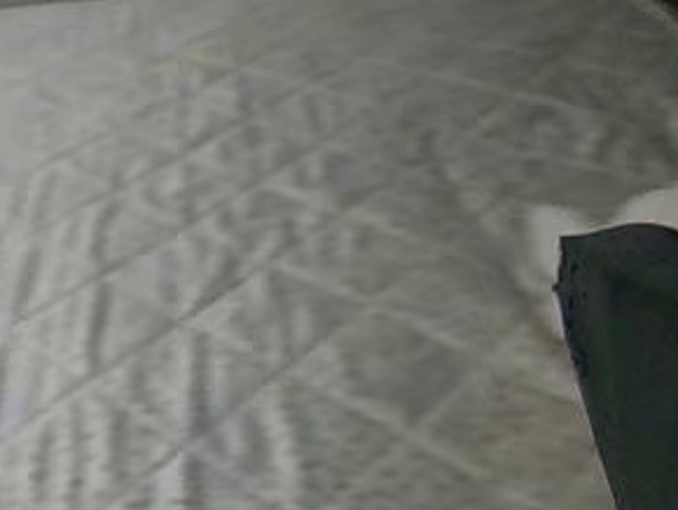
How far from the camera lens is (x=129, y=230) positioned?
0.83m

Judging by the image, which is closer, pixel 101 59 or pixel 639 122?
pixel 639 122

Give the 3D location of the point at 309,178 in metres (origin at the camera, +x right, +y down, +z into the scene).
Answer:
(-0.029, -0.070, 0.896)

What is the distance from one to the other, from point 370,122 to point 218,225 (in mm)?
225

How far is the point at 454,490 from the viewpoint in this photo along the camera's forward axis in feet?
2.00

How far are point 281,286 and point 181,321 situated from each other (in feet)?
0.29

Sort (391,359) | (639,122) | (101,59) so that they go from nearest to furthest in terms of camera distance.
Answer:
(391,359), (639,122), (101,59)

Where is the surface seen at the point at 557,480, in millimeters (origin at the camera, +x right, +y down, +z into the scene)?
(129, 136, 616)

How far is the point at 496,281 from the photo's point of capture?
0.77 meters

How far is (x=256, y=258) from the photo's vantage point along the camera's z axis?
79.7 cm

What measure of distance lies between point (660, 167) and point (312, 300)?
1.163ft

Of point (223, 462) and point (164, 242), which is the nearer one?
point (223, 462)

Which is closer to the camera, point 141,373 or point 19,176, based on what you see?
point 141,373

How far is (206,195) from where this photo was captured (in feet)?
2.87

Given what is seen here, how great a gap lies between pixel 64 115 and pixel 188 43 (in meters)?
0.22

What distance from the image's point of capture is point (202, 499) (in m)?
0.59

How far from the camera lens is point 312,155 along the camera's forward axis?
0.93m

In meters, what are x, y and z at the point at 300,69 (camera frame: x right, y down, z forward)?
(-0.045, -0.211, 1.087)

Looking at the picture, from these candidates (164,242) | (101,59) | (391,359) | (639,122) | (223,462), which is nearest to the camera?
(223,462)

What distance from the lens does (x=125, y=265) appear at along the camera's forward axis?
78.9 cm

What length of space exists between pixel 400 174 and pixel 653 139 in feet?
0.77

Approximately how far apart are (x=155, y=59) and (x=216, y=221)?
0.36 meters

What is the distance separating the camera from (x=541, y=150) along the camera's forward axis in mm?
929
